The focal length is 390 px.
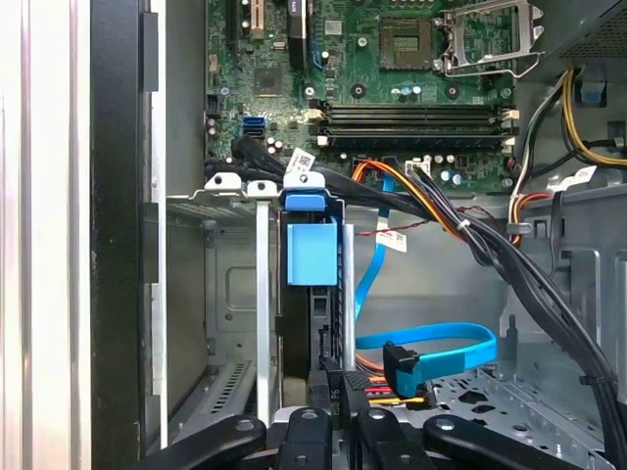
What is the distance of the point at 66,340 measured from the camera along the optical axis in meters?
0.320

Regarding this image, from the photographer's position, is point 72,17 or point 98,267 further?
point 72,17

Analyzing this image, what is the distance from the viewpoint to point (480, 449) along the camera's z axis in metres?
0.099

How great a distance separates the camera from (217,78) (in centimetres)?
30.3

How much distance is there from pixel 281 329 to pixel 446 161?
20.7 cm

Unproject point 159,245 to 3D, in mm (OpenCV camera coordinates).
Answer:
(-60, 2, 153)

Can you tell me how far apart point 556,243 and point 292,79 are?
222mm

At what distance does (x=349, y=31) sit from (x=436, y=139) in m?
0.114

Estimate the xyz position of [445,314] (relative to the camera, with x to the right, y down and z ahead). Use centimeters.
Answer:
(11.2, 6.2, 32.5)

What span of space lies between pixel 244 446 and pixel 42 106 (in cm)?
34.7

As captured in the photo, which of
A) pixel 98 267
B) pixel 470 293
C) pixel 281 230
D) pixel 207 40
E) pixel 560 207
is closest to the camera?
pixel 98 267

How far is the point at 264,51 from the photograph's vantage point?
0.304 meters

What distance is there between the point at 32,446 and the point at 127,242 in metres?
0.291

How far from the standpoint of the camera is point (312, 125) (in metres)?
0.295

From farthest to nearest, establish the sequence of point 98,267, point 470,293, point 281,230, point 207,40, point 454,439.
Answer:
point 470,293, point 207,40, point 281,230, point 98,267, point 454,439

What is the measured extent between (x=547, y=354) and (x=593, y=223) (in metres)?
0.105

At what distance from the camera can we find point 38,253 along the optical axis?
32.0cm

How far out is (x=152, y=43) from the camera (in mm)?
152

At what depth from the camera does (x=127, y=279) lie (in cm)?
14.6

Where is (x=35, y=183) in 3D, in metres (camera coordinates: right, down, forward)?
(-0.231, -0.048, 0.321)

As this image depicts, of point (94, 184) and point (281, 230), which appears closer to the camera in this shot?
point (94, 184)

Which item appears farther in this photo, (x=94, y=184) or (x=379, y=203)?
(x=379, y=203)

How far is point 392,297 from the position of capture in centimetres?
32.5
